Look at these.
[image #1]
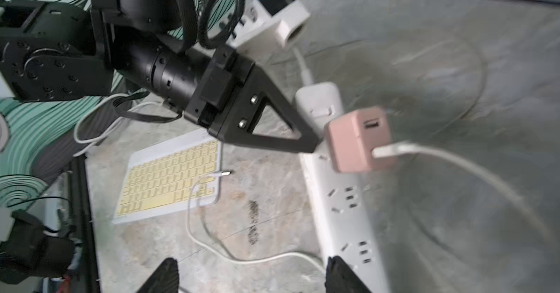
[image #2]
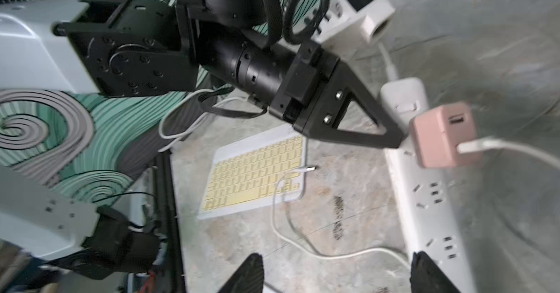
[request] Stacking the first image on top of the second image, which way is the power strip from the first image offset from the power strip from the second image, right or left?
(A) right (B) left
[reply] B
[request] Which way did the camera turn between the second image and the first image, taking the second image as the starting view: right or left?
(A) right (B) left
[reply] A
